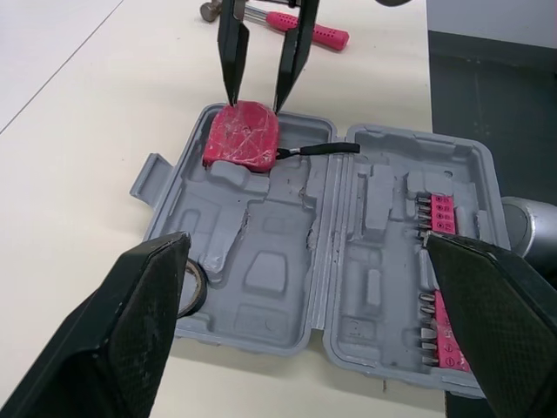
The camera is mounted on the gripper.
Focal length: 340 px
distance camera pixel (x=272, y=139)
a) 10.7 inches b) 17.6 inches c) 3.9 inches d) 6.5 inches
a) 10.7 inches
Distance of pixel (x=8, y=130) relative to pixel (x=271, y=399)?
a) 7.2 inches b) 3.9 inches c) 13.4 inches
c) 13.4 inches
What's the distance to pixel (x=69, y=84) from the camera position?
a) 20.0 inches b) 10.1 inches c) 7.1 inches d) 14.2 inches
d) 14.2 inches
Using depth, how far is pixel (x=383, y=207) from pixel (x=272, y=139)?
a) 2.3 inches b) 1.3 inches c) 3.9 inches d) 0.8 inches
c) 3.9 inches
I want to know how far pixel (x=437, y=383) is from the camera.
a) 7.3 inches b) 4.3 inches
a) 7.3 inches
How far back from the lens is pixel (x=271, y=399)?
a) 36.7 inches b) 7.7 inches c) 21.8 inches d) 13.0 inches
b) 7.7 inches
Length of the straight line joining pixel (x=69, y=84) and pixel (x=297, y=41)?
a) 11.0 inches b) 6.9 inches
a) 11.0 inches
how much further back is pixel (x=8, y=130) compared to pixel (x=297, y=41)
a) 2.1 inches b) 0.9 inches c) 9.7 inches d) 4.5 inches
d) 4.5 inches
